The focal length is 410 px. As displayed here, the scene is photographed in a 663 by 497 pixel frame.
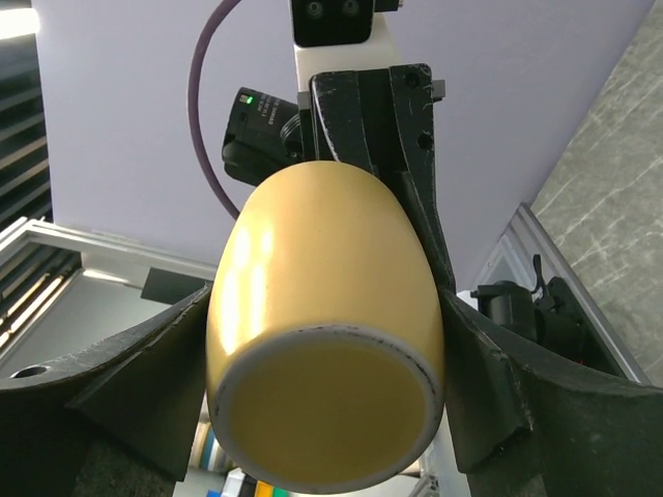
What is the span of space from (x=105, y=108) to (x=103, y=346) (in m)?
0.732

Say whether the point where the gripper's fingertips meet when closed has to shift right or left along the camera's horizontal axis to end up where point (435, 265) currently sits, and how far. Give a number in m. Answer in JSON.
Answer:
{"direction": "right", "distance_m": 0.043}

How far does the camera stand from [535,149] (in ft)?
2.257

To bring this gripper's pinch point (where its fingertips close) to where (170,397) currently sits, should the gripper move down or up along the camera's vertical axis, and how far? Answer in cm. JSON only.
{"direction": "down", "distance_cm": 2.1}

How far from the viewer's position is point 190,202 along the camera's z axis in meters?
0.777

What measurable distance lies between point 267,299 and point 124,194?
2.580 feet

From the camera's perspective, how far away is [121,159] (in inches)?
28.88

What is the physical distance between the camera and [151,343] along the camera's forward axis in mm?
96

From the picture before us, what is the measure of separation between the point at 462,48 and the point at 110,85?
1.853 ft

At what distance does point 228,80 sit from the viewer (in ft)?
2.125

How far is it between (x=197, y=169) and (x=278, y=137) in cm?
51.2

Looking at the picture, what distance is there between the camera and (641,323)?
45.3 cm

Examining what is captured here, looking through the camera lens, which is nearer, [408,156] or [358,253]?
[358,253]

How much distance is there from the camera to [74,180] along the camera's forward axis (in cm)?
76.3

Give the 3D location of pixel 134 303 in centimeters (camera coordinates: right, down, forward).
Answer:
(-159.2, 44.6, 313.6)

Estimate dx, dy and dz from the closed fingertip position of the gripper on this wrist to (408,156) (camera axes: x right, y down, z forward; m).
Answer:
(0.037, -0.059, 0.037)

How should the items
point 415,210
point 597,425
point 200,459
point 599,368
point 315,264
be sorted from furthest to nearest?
point 200,459 → point 599,368 → point 415,210 → point 315,264 → point 597,425

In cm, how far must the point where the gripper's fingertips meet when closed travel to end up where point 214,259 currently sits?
74.4

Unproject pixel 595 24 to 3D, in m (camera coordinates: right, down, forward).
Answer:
(0.366, -0.318, 0.576)

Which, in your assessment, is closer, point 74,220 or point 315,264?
point 315,264

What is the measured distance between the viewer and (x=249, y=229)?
0.132 m

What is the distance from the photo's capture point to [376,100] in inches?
8.09

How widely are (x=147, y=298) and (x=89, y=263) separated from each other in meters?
2.754

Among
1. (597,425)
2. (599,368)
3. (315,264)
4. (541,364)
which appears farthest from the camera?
(599,368)

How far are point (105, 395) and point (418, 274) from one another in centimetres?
8.3

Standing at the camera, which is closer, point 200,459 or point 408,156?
point 408,156

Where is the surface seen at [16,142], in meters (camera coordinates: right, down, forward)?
(-2.070, -0.666, 2.574)
